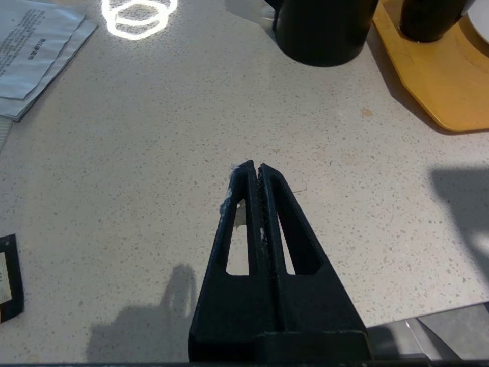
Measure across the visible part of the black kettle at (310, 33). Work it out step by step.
True size ≈ 12.6 cm
Opposite edges: (274, 33), (367, 33)
Apparent size = 367 − 274 = 93 px
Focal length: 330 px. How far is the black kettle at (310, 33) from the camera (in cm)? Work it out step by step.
Distance from the camera = focal length × true size ÷ apparent size = 330 × 12.6 ÷ 93 = 44.7 cm
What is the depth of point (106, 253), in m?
0.344
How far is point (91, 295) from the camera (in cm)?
32.5
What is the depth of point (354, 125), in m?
0.419
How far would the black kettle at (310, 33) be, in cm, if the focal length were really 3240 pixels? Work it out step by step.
Distance from the camera = focal length × true size ÷ apparent size = 3240 × 12.6 ÷ 93 = 439.0 cm
